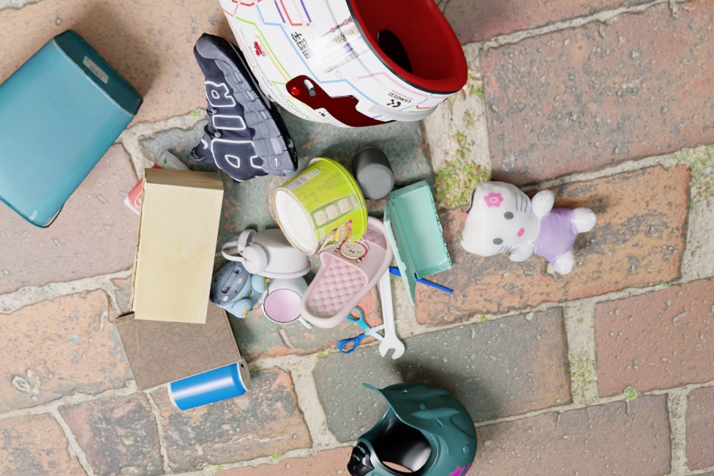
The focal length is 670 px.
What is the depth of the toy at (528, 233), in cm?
111.0
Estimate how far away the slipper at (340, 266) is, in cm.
109.9
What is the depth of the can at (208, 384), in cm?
128.2
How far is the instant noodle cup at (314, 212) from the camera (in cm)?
105.6
